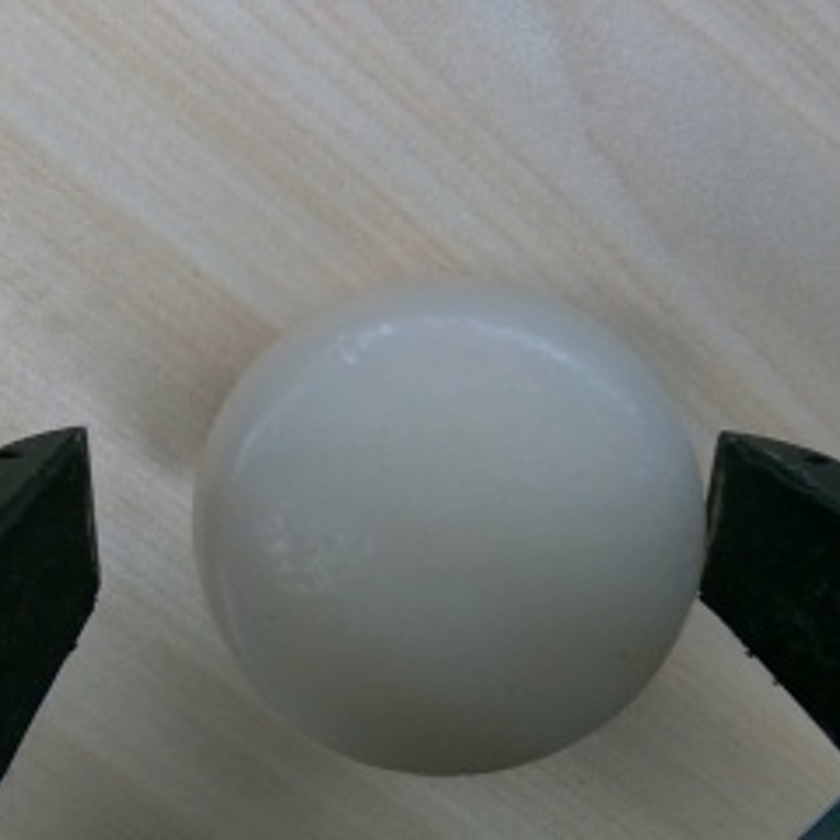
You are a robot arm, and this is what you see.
Depth reading at the white egg? [mm] No need to be exact. Just the number.
Answer: 97
Please work out how wide the white egg is. [mm] No need to be exact. Just the number.
Answer: 62
